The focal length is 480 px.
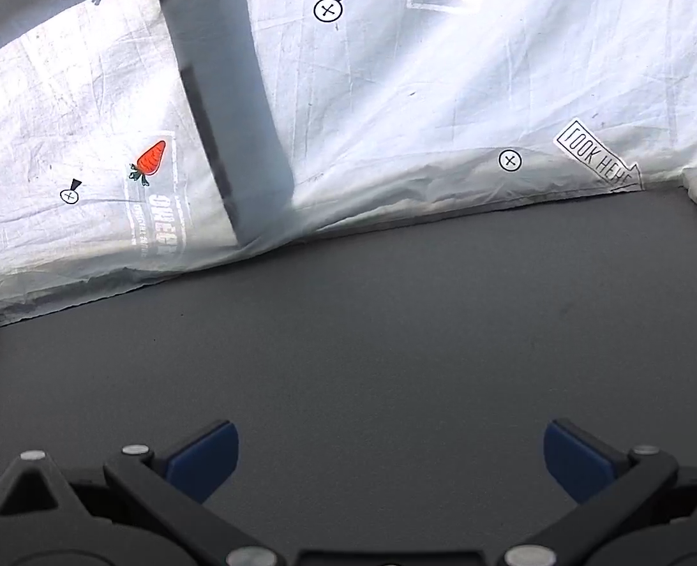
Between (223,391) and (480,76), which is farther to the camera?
(480,76)

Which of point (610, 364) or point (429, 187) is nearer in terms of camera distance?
point (610, 364)

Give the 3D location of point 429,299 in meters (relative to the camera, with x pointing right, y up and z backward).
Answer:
(0.079, -0.016, -0.460)

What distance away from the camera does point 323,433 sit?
36.3 cm

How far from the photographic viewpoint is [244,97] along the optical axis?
474mm

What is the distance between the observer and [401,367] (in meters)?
0.399

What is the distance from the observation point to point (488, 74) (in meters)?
0.481

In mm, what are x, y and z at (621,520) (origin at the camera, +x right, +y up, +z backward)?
(42, -37, -58)

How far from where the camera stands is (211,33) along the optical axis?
1.392ft

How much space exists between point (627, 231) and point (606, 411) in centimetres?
26.0

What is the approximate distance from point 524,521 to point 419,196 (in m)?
0.394

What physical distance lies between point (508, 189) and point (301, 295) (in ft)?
0.925

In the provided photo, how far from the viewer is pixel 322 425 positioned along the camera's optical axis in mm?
369

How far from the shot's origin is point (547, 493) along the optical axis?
10.97 inches

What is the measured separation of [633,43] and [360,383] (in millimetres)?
502

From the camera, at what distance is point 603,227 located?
1.618ft

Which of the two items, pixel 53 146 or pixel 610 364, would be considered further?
pixel 53 146

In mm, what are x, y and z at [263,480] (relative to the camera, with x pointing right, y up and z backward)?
(-68, -150, -339)

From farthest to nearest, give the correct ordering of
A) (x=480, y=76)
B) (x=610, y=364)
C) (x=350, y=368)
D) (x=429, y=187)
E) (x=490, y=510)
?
(x=429, y=187)
(x=480, y=76)
(x=350, y=368)
(x=610, y=364)
(x=490, y=510)

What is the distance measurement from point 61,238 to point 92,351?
199 mm

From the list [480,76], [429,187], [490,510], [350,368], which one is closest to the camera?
[490,510]

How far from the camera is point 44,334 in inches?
22.44

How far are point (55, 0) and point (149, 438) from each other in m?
0.468
